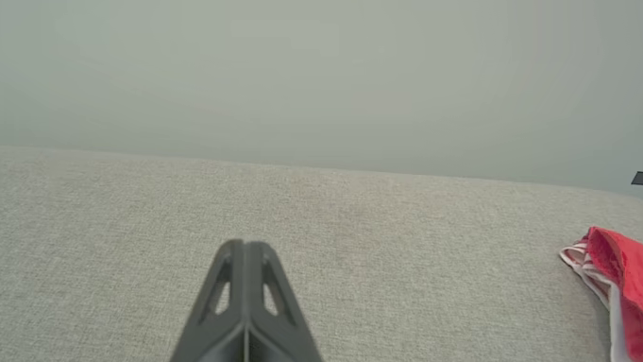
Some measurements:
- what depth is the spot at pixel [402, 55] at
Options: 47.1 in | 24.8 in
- 24.8 in
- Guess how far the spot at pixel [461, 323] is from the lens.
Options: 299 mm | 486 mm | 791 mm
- 299 mm
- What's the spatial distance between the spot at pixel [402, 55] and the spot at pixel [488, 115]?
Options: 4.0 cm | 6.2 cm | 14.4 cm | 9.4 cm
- 14.4 cm
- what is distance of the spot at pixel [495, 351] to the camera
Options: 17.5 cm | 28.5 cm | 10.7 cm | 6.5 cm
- 28.5 cm
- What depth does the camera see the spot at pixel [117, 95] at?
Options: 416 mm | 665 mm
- 665 mm
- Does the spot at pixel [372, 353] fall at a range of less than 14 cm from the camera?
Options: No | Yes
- No
